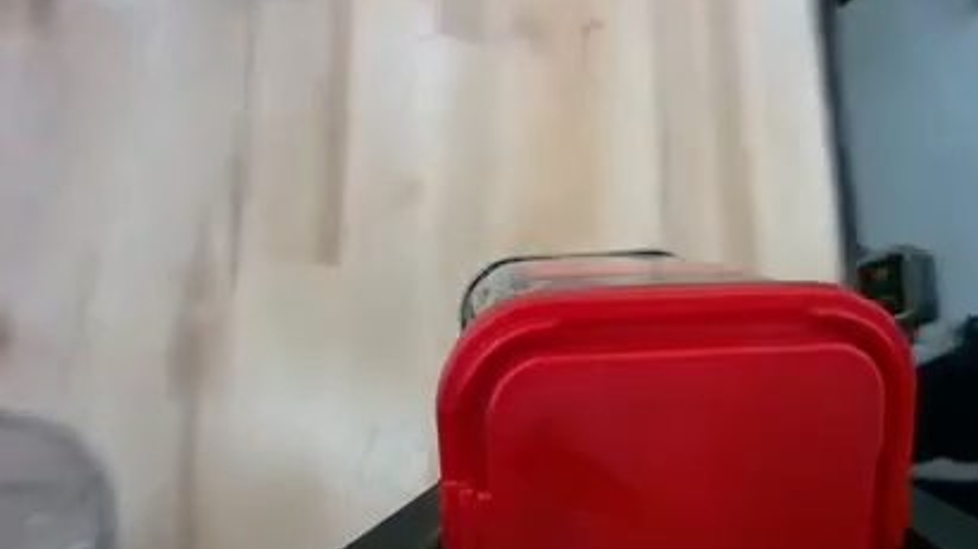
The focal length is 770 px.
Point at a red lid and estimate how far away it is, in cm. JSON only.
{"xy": [667, 512], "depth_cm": 7.2}
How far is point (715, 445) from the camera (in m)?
0.07
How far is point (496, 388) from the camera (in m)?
0.07
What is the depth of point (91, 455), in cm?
30.1
